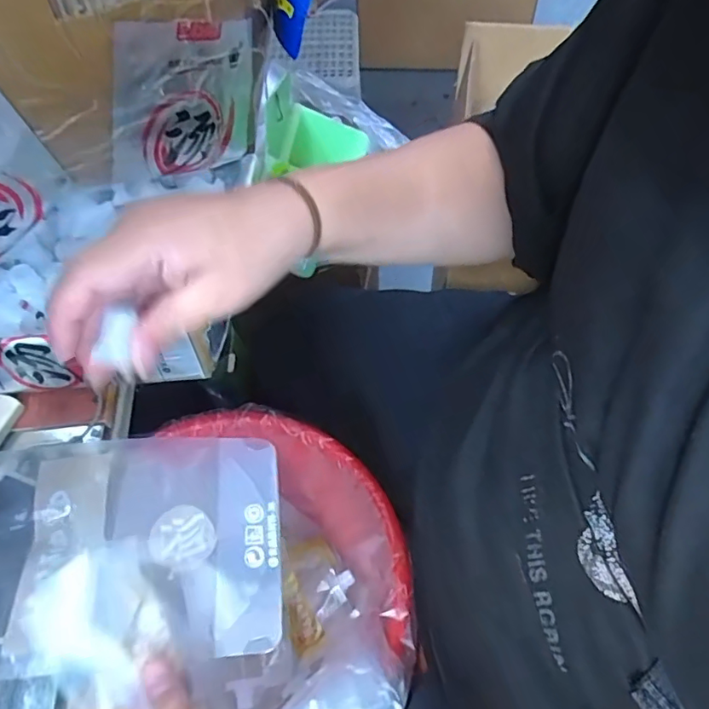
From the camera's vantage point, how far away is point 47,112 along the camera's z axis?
0.34 metres

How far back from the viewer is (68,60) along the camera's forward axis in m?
0.33

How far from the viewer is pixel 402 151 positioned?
368 mm

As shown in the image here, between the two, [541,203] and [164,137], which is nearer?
[541,203]

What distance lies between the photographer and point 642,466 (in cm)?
21.6

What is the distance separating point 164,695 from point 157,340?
0.16m

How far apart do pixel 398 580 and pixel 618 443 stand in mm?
331

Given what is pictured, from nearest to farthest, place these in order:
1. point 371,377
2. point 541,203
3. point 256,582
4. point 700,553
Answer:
point 700,553, point 256,582, point 541,203, point 371,377

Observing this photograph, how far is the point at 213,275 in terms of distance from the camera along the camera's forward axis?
28.0 centimetres

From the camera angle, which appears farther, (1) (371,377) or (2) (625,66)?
(1) (371,377)

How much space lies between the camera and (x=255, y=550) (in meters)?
0.30

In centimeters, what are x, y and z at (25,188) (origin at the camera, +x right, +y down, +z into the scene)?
(-21.9, -11.0, 36.2)

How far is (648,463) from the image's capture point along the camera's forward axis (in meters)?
0.21

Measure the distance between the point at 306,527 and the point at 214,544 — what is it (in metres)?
0.43

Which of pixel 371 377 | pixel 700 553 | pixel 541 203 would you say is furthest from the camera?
pixel 371 377

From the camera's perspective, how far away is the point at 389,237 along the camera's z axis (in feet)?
1.16

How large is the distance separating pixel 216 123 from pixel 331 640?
0.57m

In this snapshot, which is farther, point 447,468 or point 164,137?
point 164,137

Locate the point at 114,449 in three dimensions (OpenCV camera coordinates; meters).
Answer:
(-0.137, 0.054, 0.313)

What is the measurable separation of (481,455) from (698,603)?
0.15m

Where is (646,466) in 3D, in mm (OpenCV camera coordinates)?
(115, 44, 215)

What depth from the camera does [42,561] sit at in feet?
0.93

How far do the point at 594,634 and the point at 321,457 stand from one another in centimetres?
36.9
